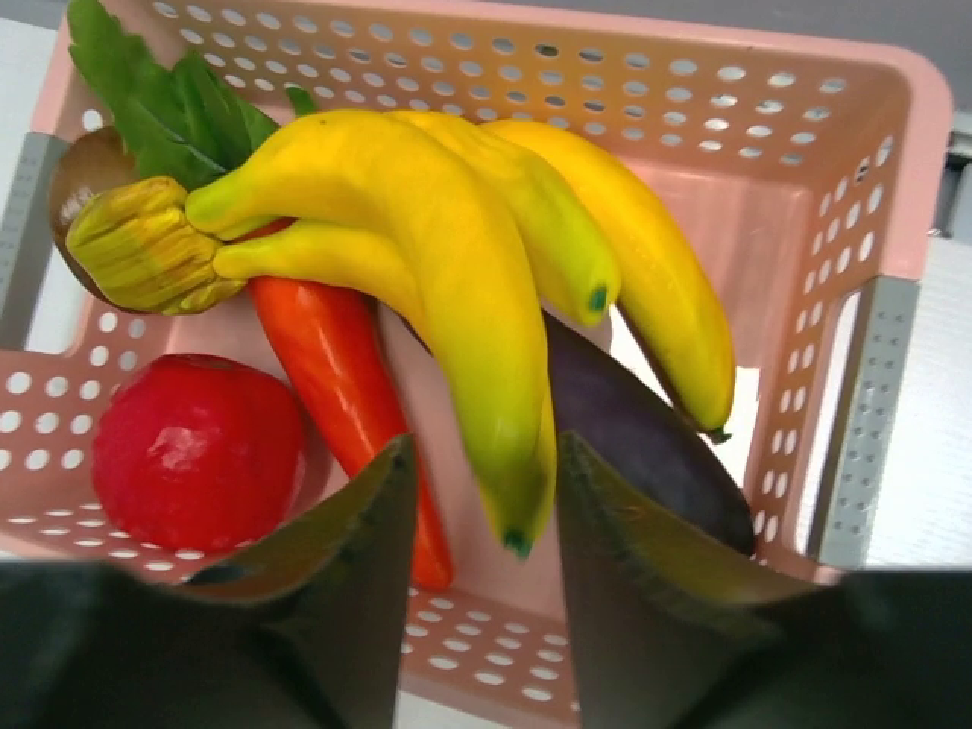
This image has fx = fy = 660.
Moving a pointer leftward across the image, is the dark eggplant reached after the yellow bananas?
no
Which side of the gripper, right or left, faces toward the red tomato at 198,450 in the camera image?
left
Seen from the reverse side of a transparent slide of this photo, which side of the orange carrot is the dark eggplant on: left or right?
left
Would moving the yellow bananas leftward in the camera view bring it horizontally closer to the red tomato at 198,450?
yes
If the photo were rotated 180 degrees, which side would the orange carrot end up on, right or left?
right
